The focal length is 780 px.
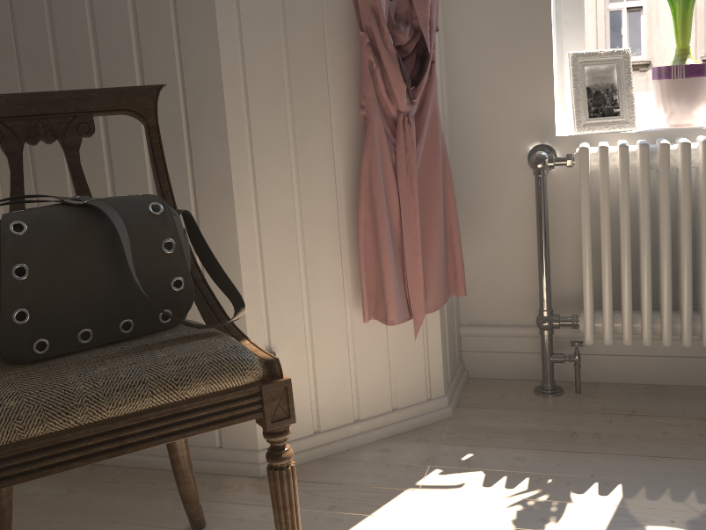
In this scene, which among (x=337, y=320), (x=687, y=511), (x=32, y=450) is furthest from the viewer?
(x=337, y=320)

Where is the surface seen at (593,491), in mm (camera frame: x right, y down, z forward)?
(498, 467, 1628)

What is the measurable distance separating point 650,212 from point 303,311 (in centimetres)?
89

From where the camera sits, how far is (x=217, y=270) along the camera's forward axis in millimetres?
1320

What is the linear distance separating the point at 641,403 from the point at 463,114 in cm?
90

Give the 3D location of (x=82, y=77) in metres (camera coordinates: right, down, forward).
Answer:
(-0.61, -0.42, 1.73)

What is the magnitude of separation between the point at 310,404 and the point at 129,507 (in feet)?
1.48

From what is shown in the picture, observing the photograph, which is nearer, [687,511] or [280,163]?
[687,511]

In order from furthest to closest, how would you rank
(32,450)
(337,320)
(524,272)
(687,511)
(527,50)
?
(524,272), (527,50), (337,320), (687,511), (32,450)

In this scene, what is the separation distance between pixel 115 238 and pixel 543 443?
1.14 meters

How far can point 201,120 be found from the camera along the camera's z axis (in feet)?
5.47

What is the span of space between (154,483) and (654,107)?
168 centimetres

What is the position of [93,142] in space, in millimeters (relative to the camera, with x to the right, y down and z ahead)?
(-590, -278, 1761)

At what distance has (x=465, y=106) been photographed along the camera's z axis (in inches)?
84.0

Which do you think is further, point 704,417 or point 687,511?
point 704,417

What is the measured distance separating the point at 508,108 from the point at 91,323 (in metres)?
1.33

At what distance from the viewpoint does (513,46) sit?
2059 millimetres

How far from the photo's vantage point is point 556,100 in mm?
2134

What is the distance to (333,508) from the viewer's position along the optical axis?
5.40 feet

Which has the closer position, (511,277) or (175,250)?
(175,250)

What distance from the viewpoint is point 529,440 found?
6.15ft

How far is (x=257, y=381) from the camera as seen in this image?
1.22m

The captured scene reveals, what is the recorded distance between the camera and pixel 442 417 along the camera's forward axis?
202 centimetres
